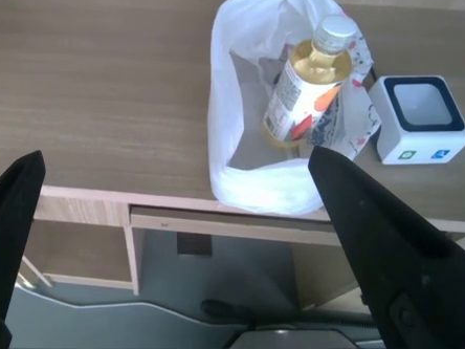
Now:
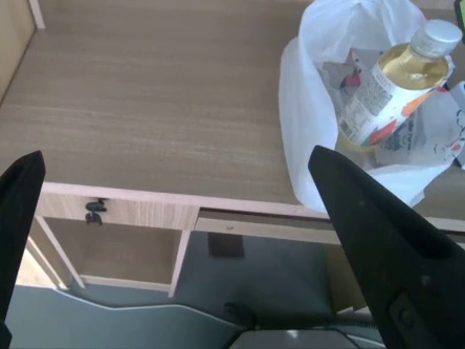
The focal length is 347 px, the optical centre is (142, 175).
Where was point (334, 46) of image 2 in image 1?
[267, 42]
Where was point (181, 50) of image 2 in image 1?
[120, 48]
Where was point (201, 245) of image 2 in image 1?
[167, 244]
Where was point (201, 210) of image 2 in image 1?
[131, 206]
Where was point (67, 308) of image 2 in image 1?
[36, 307]
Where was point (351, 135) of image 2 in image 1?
[274, 131]
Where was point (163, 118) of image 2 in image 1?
[93, 115]
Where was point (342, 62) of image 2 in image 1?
[277, 57]
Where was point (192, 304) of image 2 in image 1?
[158, 302]
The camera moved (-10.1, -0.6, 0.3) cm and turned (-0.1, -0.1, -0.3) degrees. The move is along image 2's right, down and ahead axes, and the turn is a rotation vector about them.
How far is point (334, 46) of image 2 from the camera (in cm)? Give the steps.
In image 1: (267, 42)
Lens distortion: small
With the camera's turn undone = (267, 42) rotated by (0.1, 0.1, 0.3) degrees = (268, 42)
Disparity in x = 268 - 334 = -66 px
Pixels from centre = 268 - 142 = 126 px
Depth = (focal length · move right - pixels from centre · move ahead) / disparity = (347 · (-10.1) - 126 · 0.3) / (-66) = (-3504.7 - 37.8) / (-66) = -3542.5 / (-66) = 53.7 cm
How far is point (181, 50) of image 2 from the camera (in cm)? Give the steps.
In image 1: (120, 48)
Lens distortion: small
With the camera's turn undone = (120, 48) rotated by (0.1, 0.1, 0.3) degrees = (121, 47)
Disparity in x = 121 - 181 = -60 px
Pixels from centre = 121 - 142 = -21 px
Depth = (focal length · move right - pixels from centre · move ahead) / disparity = (347 · (-10.1) - (-21) · 0.3) / (-60) = (-3504.7 - (-6.3)) / (-60) = -3498.4 / (-60) = 58.3 cm
